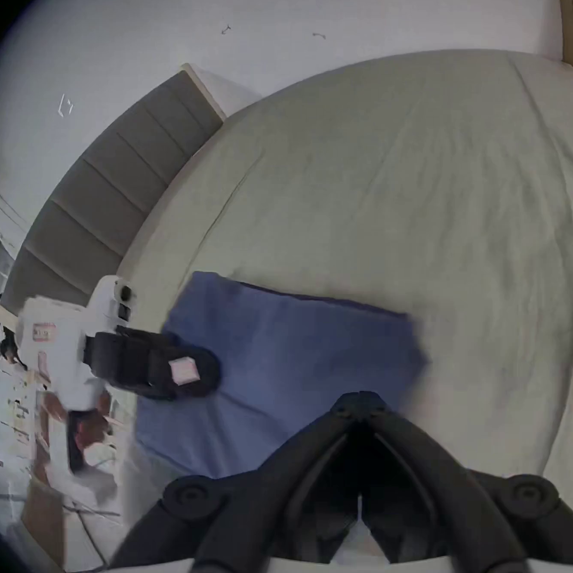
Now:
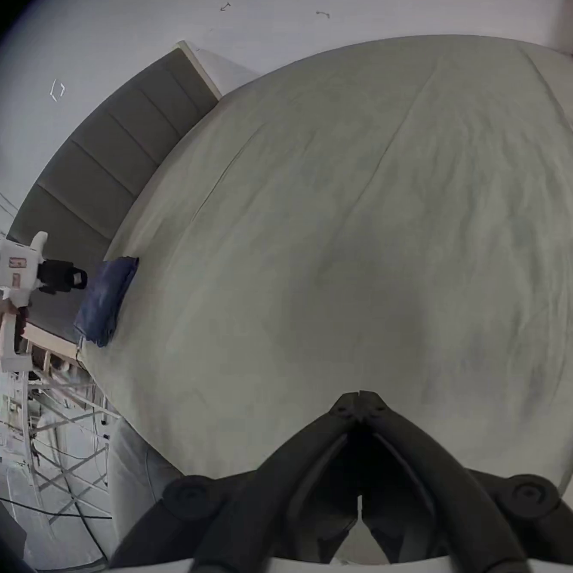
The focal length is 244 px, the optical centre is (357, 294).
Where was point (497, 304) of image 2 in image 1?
[471, 308]
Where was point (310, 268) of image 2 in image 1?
[308, 281]
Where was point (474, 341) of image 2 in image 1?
[449, 342]
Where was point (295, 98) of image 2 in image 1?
[295, 119]
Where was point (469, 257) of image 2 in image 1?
[446, 268]
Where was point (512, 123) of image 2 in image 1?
[495, 136]
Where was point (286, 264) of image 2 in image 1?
[287, 277]
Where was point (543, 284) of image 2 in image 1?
[515, 289]
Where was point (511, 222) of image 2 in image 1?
[487, 233]
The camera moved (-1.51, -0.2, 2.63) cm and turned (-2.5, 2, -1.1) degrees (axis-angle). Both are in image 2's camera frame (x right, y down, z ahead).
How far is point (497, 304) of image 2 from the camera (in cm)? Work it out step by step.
Match in image 1: (471, 308)
Lens distortion: too large to triangulate
Depth ≈ 14.7 cm
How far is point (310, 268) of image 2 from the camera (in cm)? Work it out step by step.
Match in image 1: (308, 281)
Lens distortion: small
Without the rotation = (308, 281) rotated by (2.5, -2, 1.1) degrees = (299, 269)
Disparity in x = 299 - 310 = -11 px
Pixels from centre = 299 - 357 = -58 px
Depth = (focal length × move right - pixels from centre × move ahead) / disparity = (244 × (-1.51) - (-58) × 2.63) / (-11) = (-368.44 - (-152.54)) / (-11) = -215.9 / (-11) = 19.6 cm
